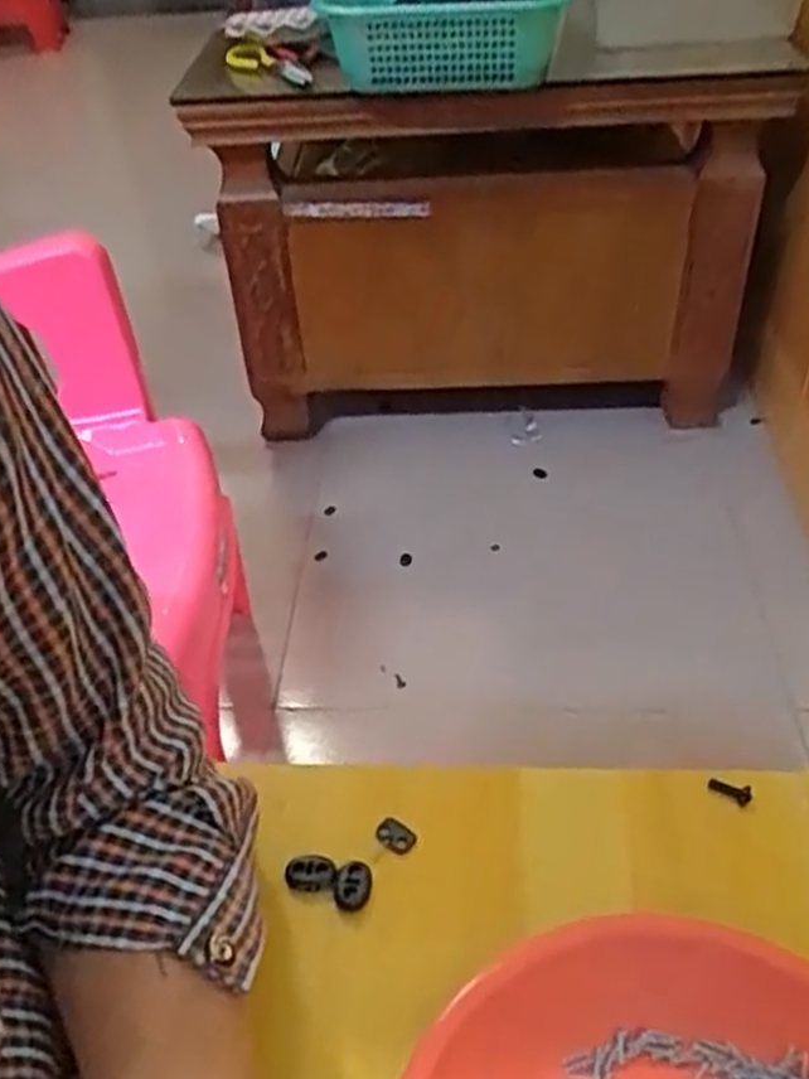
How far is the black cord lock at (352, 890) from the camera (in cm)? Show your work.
Edges: (353, 860), (353, 913)
Physical span ~ 2.3 cm
Span in pixels = 913 - 860 = 53 px
Focal length ~ 960 px
Depth = focal length * physical span / span in pixels = 960 * 2.3 / 53 = 41.7 cm
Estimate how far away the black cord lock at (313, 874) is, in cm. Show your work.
Edges: (284, 874), (336, 874)
Physical span ~ 2.3 cm
Span in pixels = 336 - 284 = 52 px
Depth = focal length * physical span / span in pixels = 960 * 2.3 / 52 = 42.5 cm
